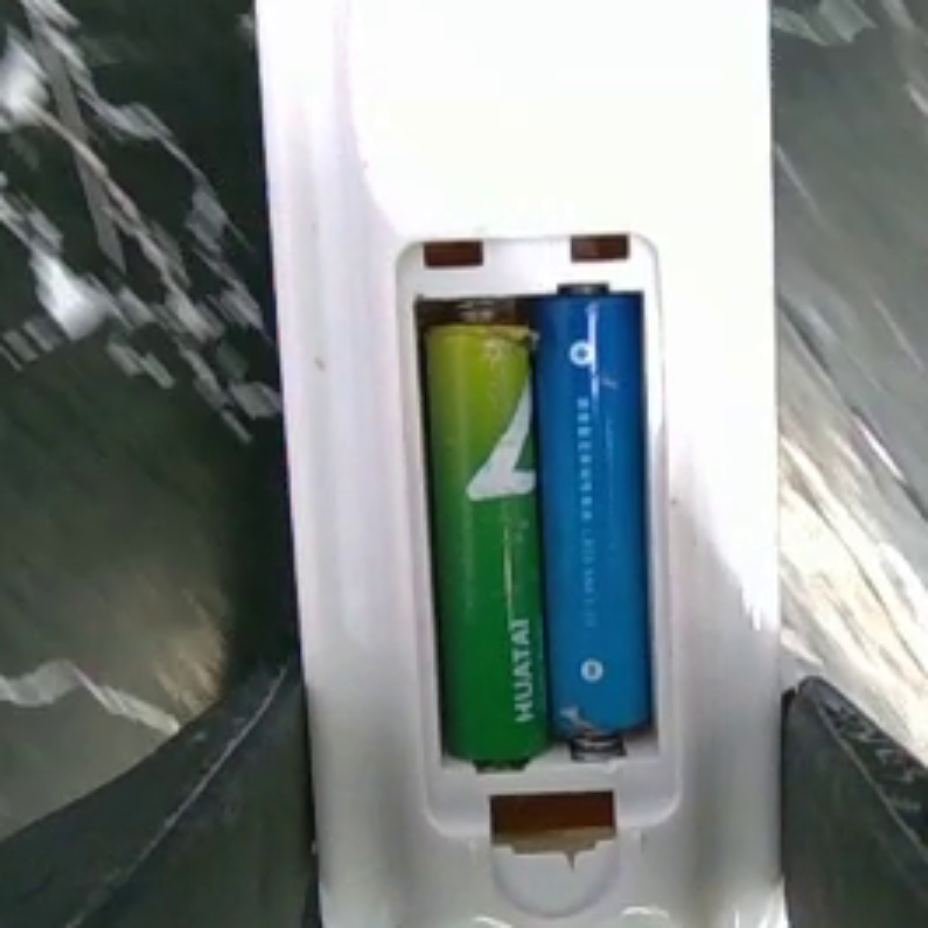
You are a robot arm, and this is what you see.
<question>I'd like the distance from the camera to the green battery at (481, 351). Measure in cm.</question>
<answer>Measured from the camera, the green battery at (481, 351) is 13 cm away.</answer>
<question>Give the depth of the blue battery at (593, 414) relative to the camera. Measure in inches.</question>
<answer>The distance between the lens and the blue battery at (593, 414) is 5 in.</answer>
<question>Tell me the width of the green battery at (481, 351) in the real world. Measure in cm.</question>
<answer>The estimated width of the green battery at (481, 351) is 1 cm.</answer>
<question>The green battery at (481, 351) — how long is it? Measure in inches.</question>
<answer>The physical length of the green battery at (481, 351) comes to roughly 2 in.</answer>
